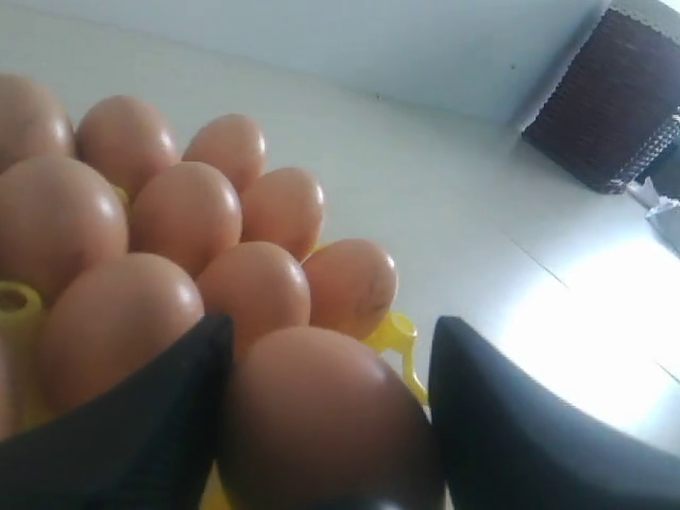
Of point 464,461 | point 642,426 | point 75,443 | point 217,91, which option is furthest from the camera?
point 217,91

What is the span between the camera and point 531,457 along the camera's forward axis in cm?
6.3

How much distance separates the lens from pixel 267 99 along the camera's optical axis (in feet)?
1.83

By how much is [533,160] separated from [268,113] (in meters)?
0.63

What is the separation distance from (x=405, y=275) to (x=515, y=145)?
0.73 m

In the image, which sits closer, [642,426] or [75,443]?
[75,443]

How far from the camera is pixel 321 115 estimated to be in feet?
1.98

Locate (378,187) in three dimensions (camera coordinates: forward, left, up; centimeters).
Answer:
(50.7, -4.0, 4.3)

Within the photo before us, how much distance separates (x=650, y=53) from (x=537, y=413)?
108.8 centimetres

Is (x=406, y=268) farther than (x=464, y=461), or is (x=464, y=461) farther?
(x=406, y=268)

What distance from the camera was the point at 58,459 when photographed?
2.43 inches

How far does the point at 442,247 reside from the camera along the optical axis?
463 mm

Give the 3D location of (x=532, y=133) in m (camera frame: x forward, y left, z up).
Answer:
(1.128, -0.418, 0.211)

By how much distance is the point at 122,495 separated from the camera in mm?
63

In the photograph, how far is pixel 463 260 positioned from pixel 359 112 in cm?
31.0

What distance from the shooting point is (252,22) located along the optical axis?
593 millimetres

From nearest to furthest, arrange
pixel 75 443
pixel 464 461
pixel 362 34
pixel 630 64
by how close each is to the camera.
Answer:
pixel 75 443, pixel 464 461, pixel 362 34, pixel 630 64

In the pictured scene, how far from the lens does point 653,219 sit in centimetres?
103.3

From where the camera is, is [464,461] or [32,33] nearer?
[464,461]

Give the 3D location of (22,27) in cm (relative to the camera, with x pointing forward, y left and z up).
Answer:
(40.7, 24.3, 15.8)

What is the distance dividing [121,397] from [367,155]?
503mm

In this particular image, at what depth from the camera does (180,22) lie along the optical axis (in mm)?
543

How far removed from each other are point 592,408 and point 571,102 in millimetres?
861
